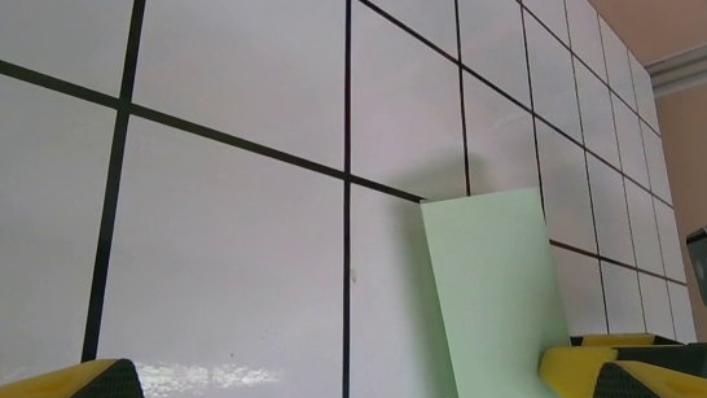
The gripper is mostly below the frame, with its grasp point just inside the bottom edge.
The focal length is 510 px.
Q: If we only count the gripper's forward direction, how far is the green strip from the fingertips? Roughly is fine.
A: around 5 in
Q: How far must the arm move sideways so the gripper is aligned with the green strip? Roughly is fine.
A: right 3 in
